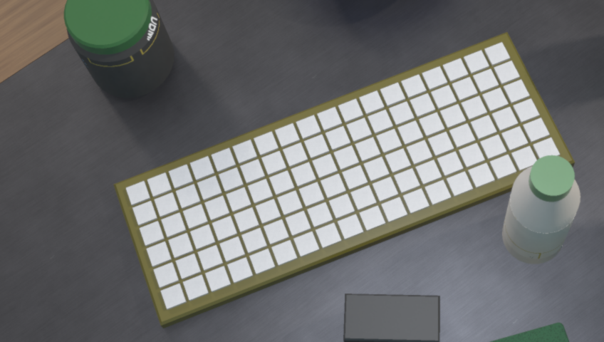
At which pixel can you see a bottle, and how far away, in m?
[540, 210], 0.774 m

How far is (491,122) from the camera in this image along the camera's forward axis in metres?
0.900

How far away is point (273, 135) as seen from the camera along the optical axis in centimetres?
91.8

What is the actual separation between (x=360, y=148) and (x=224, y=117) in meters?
0.125

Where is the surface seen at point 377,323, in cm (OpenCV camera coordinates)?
(5.6, 11.4, 81.4)

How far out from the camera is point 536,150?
0.888 metres

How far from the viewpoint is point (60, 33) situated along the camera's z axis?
183.4 cm

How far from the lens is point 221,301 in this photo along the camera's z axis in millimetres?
872

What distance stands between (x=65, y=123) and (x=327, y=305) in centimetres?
28.3

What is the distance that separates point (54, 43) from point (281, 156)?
40.28 inches

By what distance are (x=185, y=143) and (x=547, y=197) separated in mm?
328

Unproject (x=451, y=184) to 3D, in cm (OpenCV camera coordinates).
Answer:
(12.1, 1.1, 88.4)

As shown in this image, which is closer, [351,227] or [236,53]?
[351,227]

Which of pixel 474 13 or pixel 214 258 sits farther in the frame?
pixel 474 13

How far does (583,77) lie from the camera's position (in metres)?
0.925

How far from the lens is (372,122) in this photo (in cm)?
91.1

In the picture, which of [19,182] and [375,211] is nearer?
[375,211]

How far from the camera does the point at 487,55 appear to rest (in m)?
0.924
